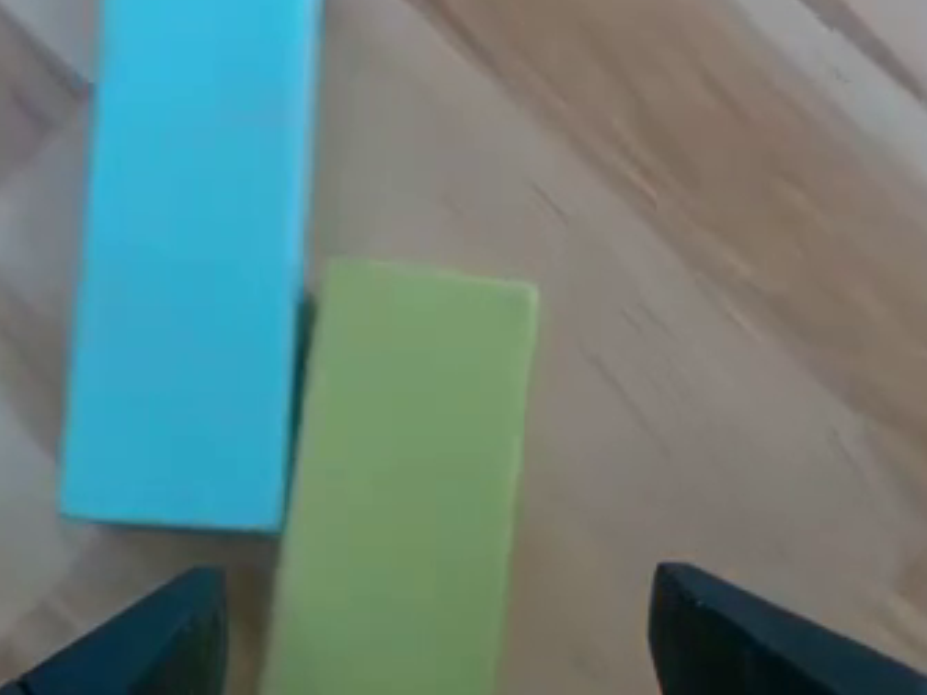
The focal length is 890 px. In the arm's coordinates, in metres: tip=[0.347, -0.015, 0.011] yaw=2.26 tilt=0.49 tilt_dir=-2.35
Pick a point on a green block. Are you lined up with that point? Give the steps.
Green block: pixel (412, 437)
Spot straight below the gripper: (447, 597)
Offset right in the picture ≈ -0.005 m
Offset up in the picture ≈ 0.021 m
Picture right, in the arm's axes = (cos(yaw), sin(yaw)) = (cos(2.26), sin(2.26)) = (-0.636, 0.772)
Picture up, in the arm's axes = (-sin(yaw), cos(yaw)) = (-0.772, -0.636)
Move = offset right * picture right + offset up * picture up = -0.005 * (-0.636, 0.772) + 0.021 * (-0.772, -0.636) = (-0.013, -0.017) m
Target = tip + move = (0.347, -0.015) + (-0.013, -0.017) = (0.334, -0.032) m
Distance to move = sqrt((-0.013)^2 + (-0.017)^2) = 0.021 m
Lined up (within 0.02 m)? 0.021 >= 0.02, so no
